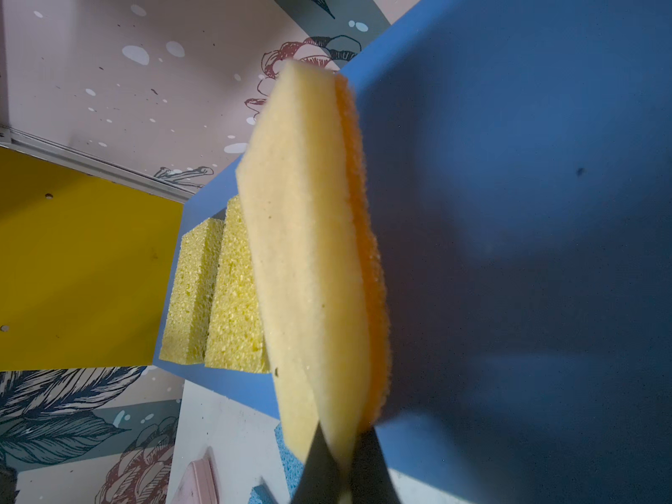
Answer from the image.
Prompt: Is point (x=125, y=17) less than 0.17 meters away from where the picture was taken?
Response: No

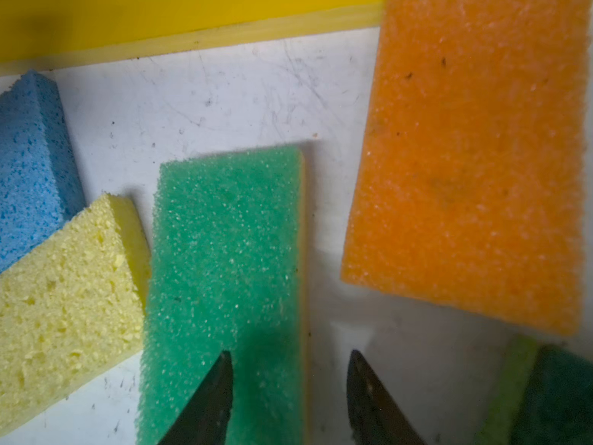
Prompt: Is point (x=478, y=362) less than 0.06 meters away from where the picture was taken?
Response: No

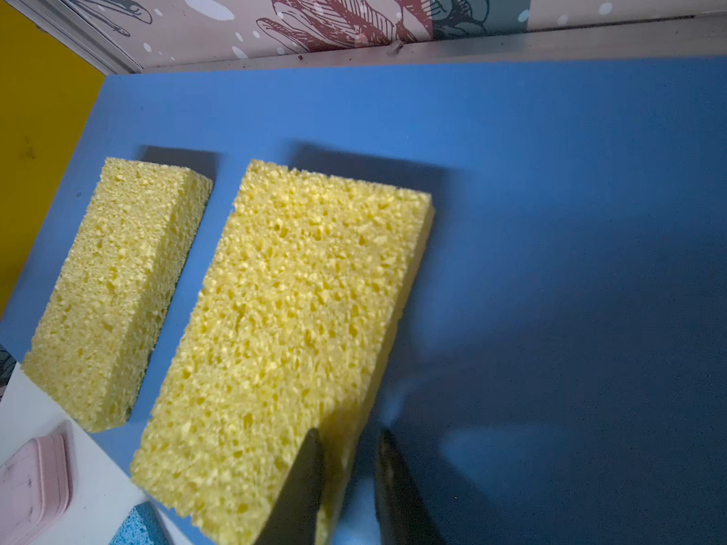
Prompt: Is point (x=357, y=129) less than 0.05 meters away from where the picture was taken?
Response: No

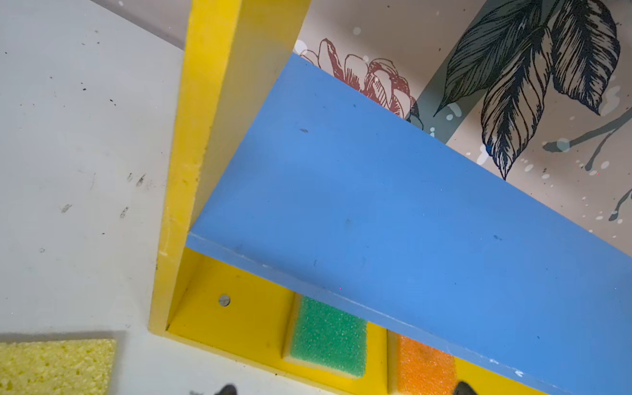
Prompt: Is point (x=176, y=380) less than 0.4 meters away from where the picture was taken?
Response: Yes

